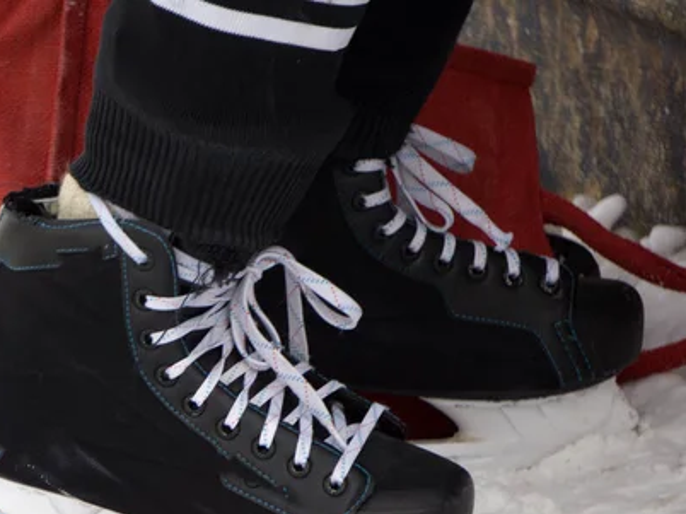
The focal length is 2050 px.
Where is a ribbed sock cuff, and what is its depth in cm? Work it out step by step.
Location: (193, 176)
Edges: (87, 149), (296, 207)
Size in the image = sqrt((296 - 87)^2 + (207 - 149)^2) = 217 px
True size ≈ 11.3 cm
Distance from the camera = focal length * true size / size in the image = 2050 * 11.3 / 217 = 106.8 cm
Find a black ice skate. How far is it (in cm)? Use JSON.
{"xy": [168, 424], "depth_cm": 114.1}
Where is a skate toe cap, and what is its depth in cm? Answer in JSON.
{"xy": [410, 511], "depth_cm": 112.1}
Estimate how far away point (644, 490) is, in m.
1.28
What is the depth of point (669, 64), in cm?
161.3
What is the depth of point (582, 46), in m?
1.70
